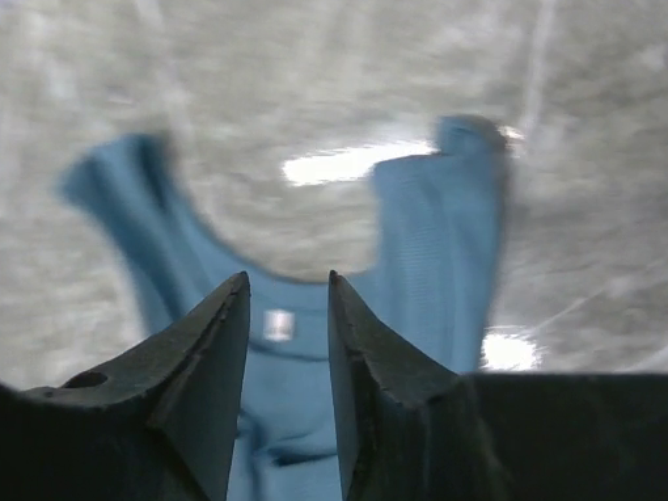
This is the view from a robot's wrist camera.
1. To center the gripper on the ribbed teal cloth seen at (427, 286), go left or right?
right
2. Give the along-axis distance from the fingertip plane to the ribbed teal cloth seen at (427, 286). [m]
0.04 metres
